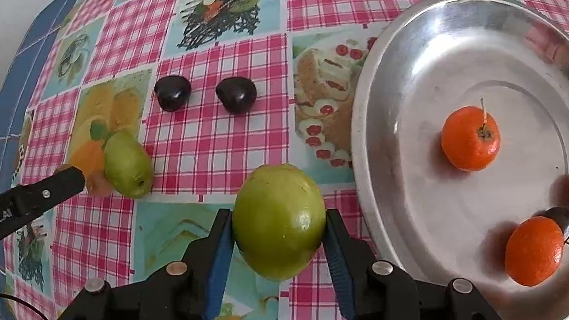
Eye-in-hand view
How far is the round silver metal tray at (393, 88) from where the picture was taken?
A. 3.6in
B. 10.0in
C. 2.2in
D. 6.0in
D
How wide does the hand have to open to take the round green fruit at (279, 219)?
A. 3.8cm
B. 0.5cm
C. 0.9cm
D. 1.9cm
A
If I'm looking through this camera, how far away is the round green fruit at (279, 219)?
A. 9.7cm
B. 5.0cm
A
